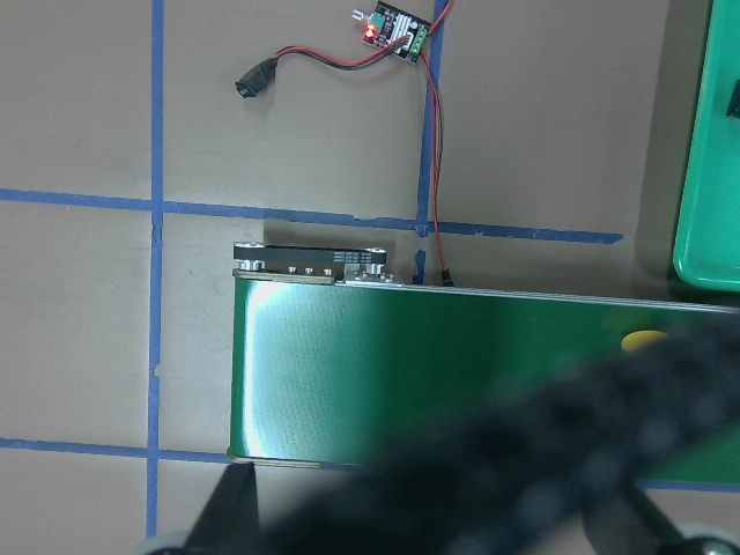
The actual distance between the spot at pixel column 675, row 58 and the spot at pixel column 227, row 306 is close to 46.0 cm.
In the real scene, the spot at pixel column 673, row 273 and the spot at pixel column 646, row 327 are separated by 9.9 cm, point to point.
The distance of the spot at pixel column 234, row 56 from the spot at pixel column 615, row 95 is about 33.7 cm.
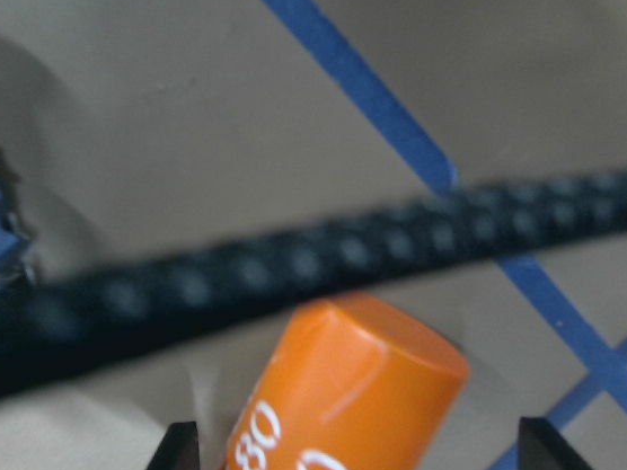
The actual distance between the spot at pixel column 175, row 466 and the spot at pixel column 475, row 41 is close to 13.6 cm.
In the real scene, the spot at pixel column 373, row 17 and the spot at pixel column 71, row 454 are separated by 15.4 cm, point to point.
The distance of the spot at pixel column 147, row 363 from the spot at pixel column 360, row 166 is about 8.5 cm.
